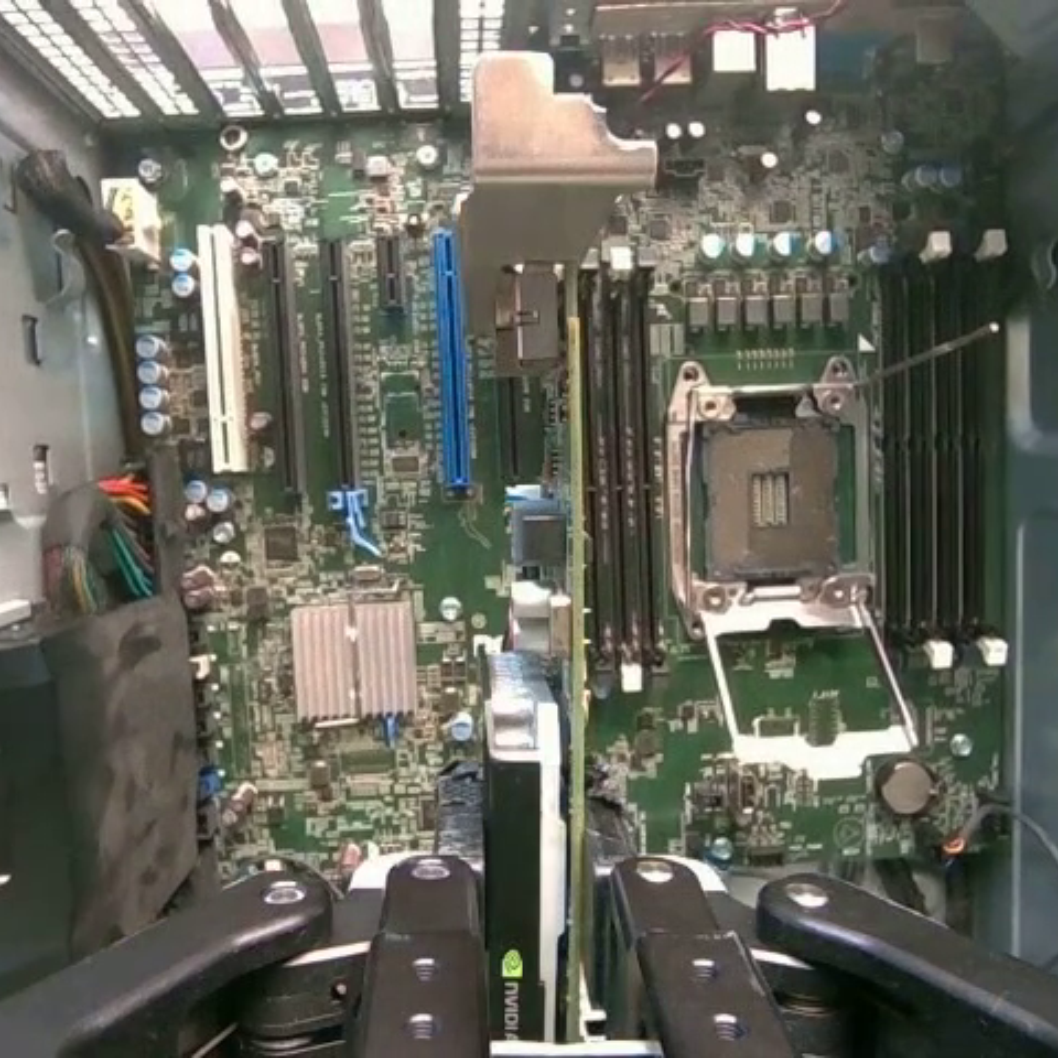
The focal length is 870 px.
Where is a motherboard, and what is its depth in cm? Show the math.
Location: (787, 512)
Edge pixels: (183, 469), (998, 447)
Size in the image = √((998 - 183)² + (469 - 447)²) = 815 px
Actual size ≈ 30.4 cm
Depth = focal length · actual size / size in the image = 870 · 30.4 / 815 = 32.5 cm
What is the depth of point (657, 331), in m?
0.32
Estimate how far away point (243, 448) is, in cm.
31.1
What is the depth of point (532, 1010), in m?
0.12
